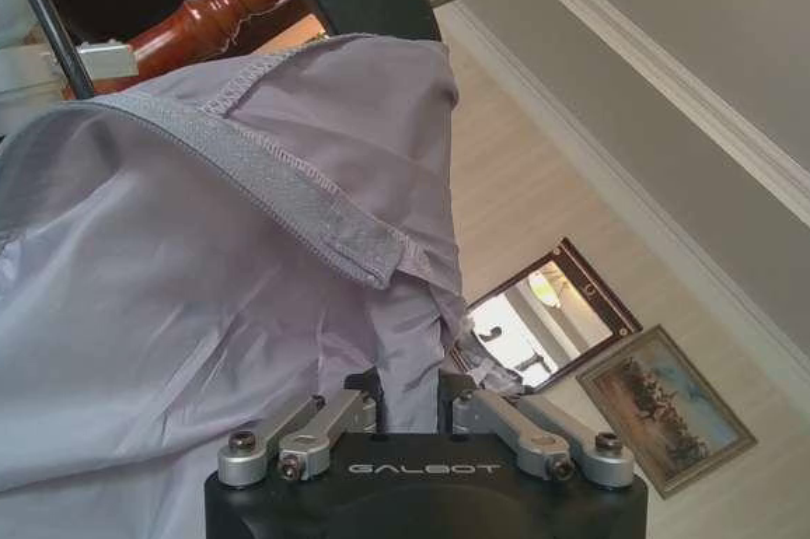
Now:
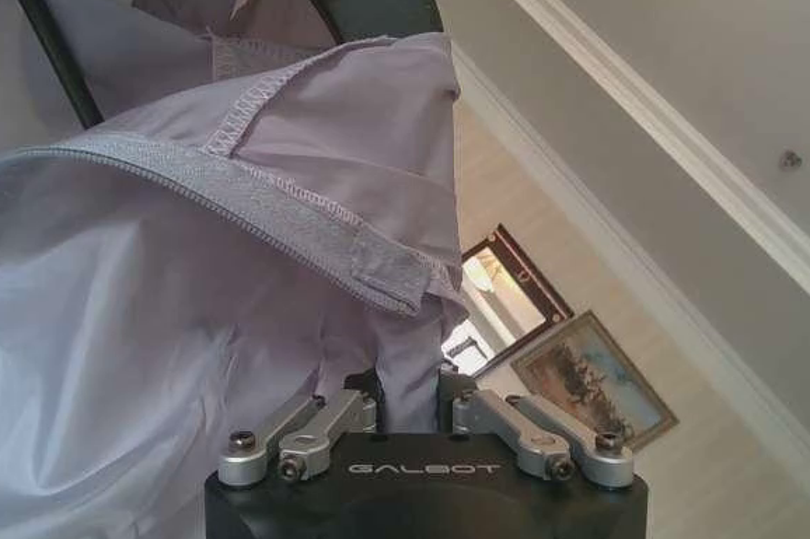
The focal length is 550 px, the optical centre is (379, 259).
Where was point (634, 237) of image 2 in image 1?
[705, 250]
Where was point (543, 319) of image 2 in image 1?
[609, 333]
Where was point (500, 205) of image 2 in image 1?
[565, 217]
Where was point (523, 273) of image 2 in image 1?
[588, 287]
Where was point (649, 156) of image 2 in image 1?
[718, 166]
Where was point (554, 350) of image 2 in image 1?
[621, 365]
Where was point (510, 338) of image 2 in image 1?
[575, 352]
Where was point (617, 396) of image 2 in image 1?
[689, 413]
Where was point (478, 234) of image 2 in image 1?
[542, 248]
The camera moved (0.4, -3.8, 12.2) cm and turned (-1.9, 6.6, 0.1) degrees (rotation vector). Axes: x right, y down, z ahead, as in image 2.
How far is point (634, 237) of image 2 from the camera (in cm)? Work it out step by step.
Same point in image 1: (705, 250)
Lens distortion: small
With the camera's turn undone = (705, 250) rotated by (1.9, -6.6, -0.1) degrees = (625, 232)
Disparity in x = 625 - 634 = -9 px, too small to triangulate
Estimated depth ~ 351.6 cm
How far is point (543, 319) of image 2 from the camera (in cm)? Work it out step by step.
Same point in image 1: (609, 333)
Lens distortion: small
With the camera's turn undone = (609, 333) rotated by (1.9, -6.6, -0.1) degrees = (537, 312)
Disparity in y = 312 - 319 = -7 px, too small to triangulate
Estimated depth ~ 346.8 cm
